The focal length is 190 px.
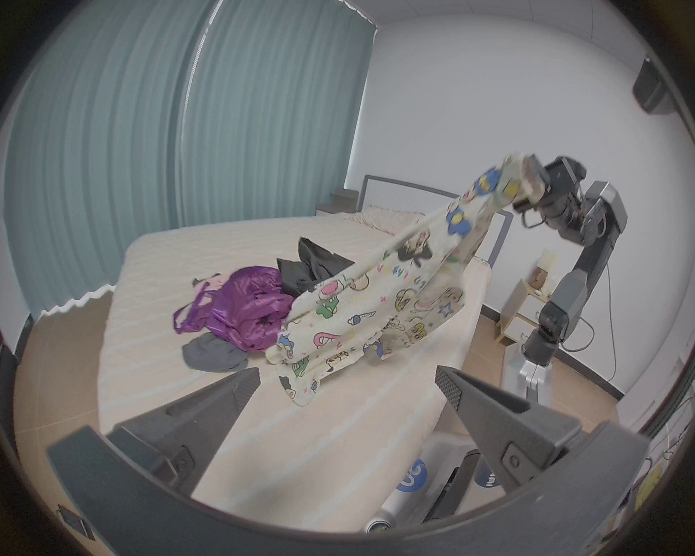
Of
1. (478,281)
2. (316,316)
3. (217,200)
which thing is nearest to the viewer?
(316,316)

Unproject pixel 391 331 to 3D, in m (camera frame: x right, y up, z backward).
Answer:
(0.083, -0.097, -0.328)

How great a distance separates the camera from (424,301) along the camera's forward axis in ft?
0.851

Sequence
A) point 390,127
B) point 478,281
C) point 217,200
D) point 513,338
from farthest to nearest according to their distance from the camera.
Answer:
point 390,127, point 217,200, point 513,338, point 478,281

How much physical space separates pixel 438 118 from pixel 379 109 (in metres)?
0.677

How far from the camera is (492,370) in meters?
0.928

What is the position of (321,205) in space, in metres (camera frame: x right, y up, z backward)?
(-0.276, 0.809, -2.007)

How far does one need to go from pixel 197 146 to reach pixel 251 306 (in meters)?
1.393

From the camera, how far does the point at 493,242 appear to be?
48.40 inches

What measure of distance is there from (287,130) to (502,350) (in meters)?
2.480

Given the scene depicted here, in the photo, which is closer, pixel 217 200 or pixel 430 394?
pixel 430 394

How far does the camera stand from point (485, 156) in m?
1.063

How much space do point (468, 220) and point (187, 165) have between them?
160.1 centimetres

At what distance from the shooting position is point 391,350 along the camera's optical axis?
13.69 inches

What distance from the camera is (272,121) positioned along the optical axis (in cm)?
117.9

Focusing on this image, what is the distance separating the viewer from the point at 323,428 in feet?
0.825

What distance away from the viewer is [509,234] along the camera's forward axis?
116.6cm

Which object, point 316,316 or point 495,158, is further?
point 495,158

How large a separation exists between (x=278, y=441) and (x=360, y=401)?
0.515 feet

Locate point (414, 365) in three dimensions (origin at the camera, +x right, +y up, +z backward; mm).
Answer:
(159, -201, -395)

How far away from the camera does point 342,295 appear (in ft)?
0.888

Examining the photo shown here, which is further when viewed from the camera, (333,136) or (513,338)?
(333,136)

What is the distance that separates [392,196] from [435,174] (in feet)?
1.508
